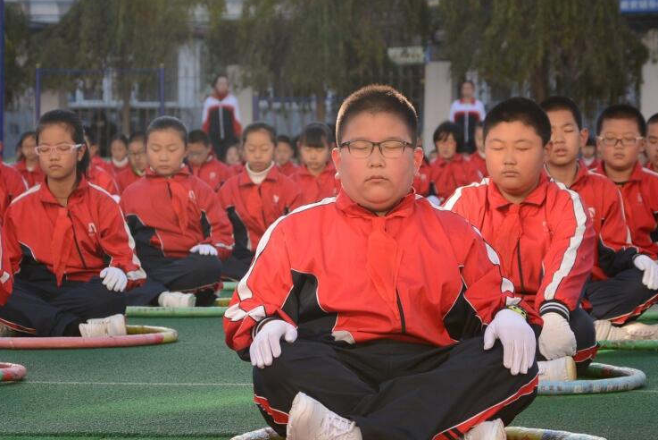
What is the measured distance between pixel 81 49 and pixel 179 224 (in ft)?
46.5

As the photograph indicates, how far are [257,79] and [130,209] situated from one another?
1403 centimetres

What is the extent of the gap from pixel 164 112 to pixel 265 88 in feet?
7.33

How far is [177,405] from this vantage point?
6151 millimetres

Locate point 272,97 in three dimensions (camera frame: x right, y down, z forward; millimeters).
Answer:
(-947, -2052, 26209)

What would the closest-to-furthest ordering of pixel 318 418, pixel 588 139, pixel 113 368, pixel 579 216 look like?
pixel 318 418, pixel 579 216, pixel 113 368, pixel 588 139

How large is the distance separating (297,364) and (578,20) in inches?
793

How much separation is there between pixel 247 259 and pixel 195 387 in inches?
258

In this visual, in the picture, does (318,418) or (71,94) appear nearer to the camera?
(318,418)

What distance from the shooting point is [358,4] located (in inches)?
995

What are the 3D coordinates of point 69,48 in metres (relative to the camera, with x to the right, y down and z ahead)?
(-4.32, -2.84, 25.88)

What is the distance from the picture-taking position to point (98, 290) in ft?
29.1

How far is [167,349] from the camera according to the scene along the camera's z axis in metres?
8.33

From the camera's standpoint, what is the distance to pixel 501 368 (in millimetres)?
4766

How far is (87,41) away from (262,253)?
21006 mm

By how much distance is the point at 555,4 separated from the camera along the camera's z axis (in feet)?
79.2

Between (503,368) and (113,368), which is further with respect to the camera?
(113,368)

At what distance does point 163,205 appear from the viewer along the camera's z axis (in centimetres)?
1166

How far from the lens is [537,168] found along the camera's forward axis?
20.9 ft

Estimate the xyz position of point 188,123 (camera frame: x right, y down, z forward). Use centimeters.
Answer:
(-240, -164, 2661)

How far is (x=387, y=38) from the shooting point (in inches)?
1032

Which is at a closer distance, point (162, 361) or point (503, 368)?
point (503, 368)

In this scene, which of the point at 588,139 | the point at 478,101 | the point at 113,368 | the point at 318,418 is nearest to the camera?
the point at 318,418
